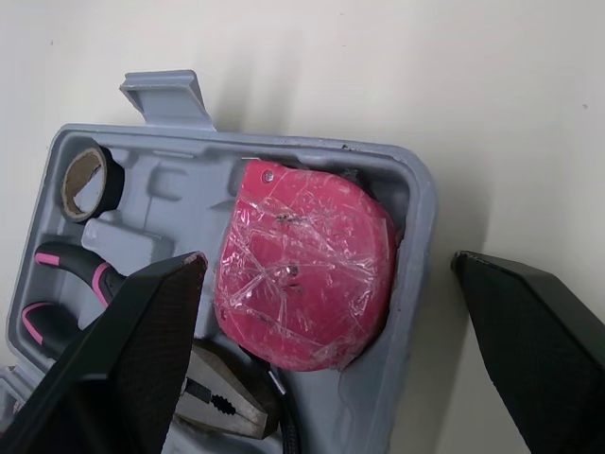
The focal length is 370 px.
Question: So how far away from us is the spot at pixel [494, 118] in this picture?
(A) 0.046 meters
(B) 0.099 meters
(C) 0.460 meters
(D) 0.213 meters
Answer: B

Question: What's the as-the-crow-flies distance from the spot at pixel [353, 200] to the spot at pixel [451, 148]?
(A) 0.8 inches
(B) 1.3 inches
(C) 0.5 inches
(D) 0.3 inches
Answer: B

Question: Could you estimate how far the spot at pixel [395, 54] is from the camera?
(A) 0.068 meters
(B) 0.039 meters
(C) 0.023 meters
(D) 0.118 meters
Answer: D

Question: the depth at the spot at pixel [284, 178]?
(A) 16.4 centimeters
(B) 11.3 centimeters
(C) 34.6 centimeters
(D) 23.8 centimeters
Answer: B

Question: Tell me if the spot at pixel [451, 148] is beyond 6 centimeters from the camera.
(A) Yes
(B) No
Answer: A

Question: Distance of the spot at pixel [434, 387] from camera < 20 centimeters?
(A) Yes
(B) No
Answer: A

